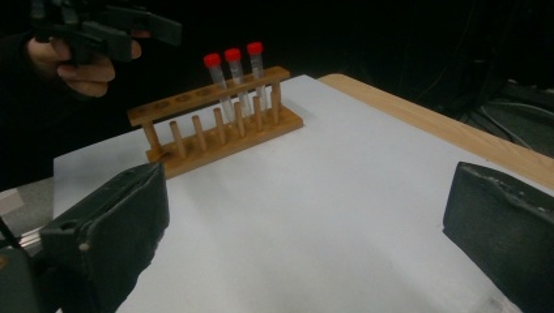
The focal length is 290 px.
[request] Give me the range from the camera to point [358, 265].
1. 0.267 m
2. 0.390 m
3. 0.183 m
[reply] 1.
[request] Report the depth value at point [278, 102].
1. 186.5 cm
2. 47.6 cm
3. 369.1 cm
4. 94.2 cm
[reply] 2.
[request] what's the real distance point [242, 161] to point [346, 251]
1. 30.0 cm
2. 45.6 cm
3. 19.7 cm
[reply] 3.
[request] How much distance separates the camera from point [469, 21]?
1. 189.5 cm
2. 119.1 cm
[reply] 2.
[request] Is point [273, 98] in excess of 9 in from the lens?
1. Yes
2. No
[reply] 1.
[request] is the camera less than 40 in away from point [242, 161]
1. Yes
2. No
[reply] 1.
